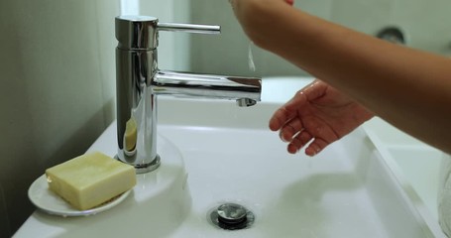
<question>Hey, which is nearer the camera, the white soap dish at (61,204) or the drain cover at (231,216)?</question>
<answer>white soap dish</answer>
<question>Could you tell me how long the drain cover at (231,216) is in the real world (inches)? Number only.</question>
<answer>2.1</answer>
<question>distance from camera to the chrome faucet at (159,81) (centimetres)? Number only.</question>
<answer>81.0</answer>
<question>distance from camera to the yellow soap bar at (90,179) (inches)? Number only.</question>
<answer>28.1</answer>
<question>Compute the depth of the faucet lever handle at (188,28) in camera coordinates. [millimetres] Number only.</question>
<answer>802</answer>
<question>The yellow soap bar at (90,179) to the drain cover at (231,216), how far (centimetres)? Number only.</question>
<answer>20.5</answer>
